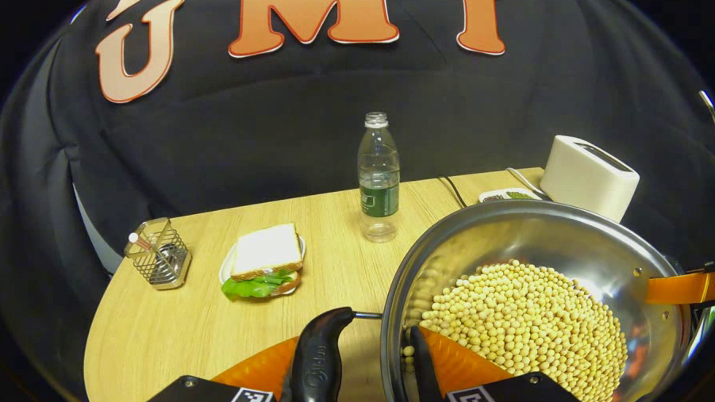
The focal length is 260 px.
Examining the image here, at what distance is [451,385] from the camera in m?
0.073

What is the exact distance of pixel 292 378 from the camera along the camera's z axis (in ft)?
0.262

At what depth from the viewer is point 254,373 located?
0.081m

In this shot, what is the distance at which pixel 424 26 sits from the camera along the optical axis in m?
0.320

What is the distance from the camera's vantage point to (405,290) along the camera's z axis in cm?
13.3

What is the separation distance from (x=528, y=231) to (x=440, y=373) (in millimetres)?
182

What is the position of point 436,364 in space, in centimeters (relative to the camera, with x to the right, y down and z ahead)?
(3.7, 8.7, 9.2)

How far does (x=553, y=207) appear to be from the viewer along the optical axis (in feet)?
0.624

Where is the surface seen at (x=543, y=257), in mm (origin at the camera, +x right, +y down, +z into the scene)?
(188, 61, 201)

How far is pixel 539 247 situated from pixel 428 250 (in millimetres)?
139

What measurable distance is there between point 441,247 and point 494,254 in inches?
3.04

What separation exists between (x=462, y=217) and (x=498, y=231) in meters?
0.050

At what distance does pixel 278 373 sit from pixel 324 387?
24mm

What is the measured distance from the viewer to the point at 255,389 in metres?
0.066

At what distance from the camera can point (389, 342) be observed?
10.4cm

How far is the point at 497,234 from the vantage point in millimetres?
206

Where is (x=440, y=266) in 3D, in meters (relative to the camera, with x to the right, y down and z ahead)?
(0.066, 0.058, 0.186)
